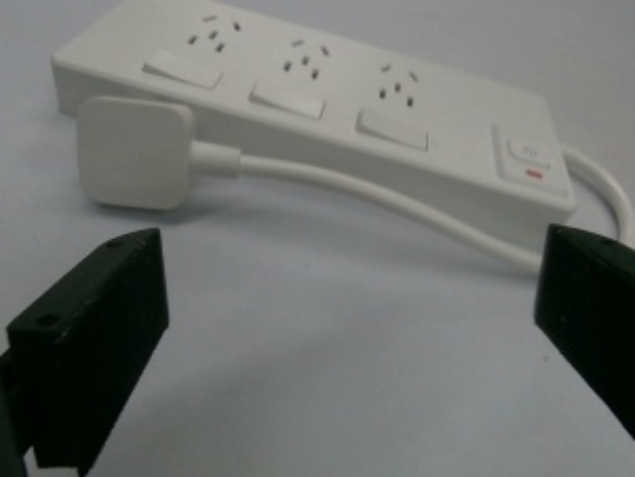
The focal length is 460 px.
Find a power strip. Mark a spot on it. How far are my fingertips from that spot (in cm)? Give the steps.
Where the fingertips would meet: at (340, 254), depth ≈ 11.4 cm
Power strip: at (300, 96), depth ≈ 18.7 cm
Forward = object depth - fingertip depth = 18.7 - 11.4 = 7.3 cm
Right of the fingertips ≈ -1.0 cm
Down from the fingertips ≈ -6.0 cm
Straight-line distance = √(forward² + right² + down²) = √(7.3² + (-1.0)² + (-6.0)²) = 9.5 cm
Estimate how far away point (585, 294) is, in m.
0.085
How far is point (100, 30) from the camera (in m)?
0.196
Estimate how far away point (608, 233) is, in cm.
20.9
